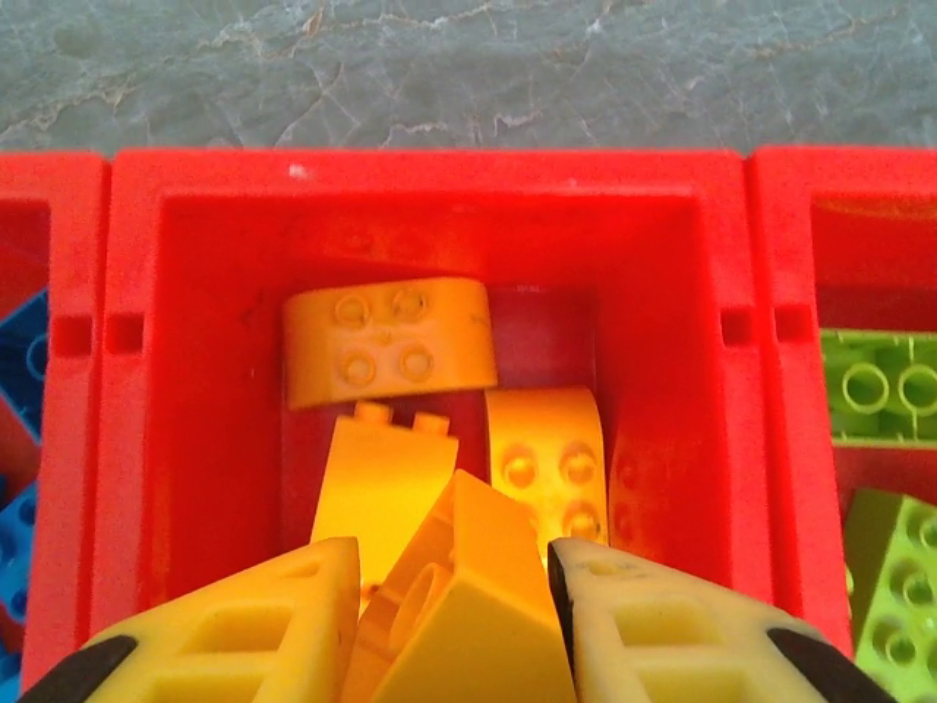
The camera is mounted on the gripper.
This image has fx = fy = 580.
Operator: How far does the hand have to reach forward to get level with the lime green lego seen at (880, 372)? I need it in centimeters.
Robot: 7.4
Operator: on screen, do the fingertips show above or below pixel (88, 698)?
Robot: above
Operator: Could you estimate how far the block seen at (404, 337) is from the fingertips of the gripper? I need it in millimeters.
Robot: 77
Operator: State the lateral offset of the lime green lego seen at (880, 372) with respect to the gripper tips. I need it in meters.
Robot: 0.115 right
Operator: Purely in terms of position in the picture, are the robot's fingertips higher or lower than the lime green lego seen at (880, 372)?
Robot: lower
